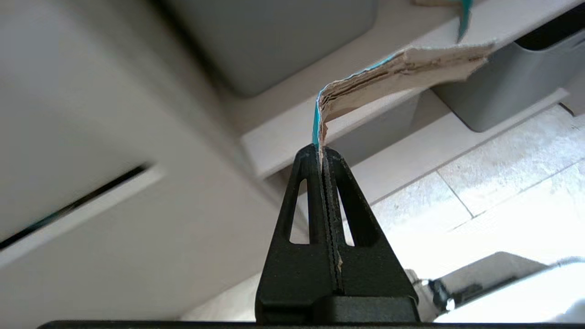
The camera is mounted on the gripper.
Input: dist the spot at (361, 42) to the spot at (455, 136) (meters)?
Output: Roughly 0.458 m in a straight line.
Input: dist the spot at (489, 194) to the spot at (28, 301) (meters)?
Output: Roughly 0.876 m in a straight line.
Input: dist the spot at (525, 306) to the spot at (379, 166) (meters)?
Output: Roughly 0.397 m in a straight line.
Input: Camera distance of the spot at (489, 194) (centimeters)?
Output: Estimated at 70.8 cm.
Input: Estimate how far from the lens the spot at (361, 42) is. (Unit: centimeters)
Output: 41.0 cm from the camera.
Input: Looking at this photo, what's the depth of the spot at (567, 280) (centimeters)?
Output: About 41.6 cm.
